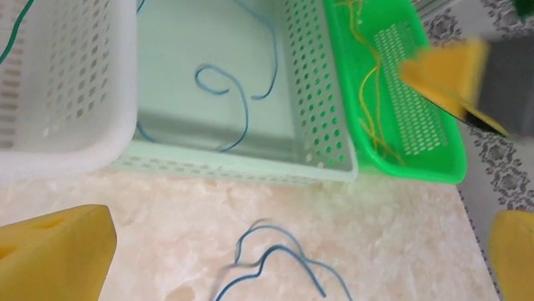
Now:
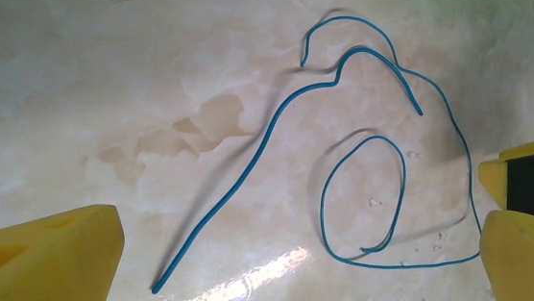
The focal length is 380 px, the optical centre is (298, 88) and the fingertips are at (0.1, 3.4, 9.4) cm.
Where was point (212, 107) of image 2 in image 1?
[174, 296]
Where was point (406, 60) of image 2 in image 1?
[312, 253]
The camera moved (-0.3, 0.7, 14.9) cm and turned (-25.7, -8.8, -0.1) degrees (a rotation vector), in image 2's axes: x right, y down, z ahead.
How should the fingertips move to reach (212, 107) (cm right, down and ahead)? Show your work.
In image 1: (174, 296)
Lens distortion: small, but there's too little parallax to triangulate reliably
Estimated depth ≈ 20.3 cm
Right of the camera = (x − centre x) × depth / focal length = (212 − 298) × 20.3 / 380 = -4.6 cm
Down from the camera = (y − centre y) × depth / focal length = (107 − 88) × 20.3 / 380 = 1.0 cm
Offset = (right, down, depth) − fingertips = (-4.6, 1.0, 20.3) − (0.1, 3.4, 9.4) = (-4.7, -2.4, 10.9) cm
Between the fingers? no
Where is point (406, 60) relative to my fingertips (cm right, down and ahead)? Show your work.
In image 1: (312, 253)
Lens distortion: small
With the camera's turn undone = (312, 253) rotated by (25.7, 8.8, 0.1) degrees = (368, 74)
Parallax in x = 368 − 406 = -38 px
Pixels from centre = 368 − 298 = 70 px
Depth = (focal length × move right − pixels from centre × move ahead) / parallax = (380 × (-0.3) − 70 × 14.9) / (-38) = (-114 − 1043) / (-38) = -1157 / (-38) = 30.4 cm
Right of the camera = (x − centre x) × depth / focal length = (406 − 298) × 30.4 / 380 = 8.6 cm
Down from the camera = (y − centre y) × depth / focal length = (60 − 88) × 30.4 / 380 = -2.2 cm
Offset = (right, down, depth) − fingertips = (8.6, -2.2, 30.4) − (0.1, 3.4, 9.4) = (8.5, -5.6, 21.0) cm
Between the fingers? no
